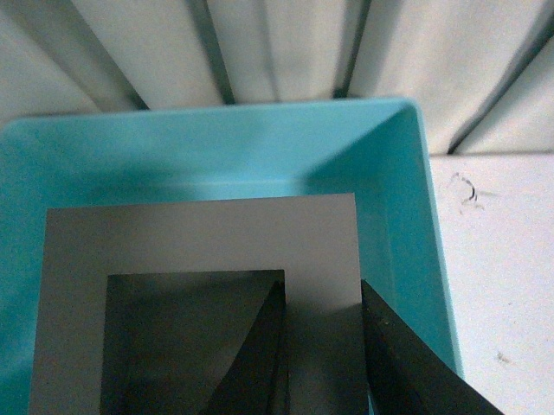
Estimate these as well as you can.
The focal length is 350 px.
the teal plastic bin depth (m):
0.28
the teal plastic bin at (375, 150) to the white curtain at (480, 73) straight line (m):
0.09
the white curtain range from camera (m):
0.23
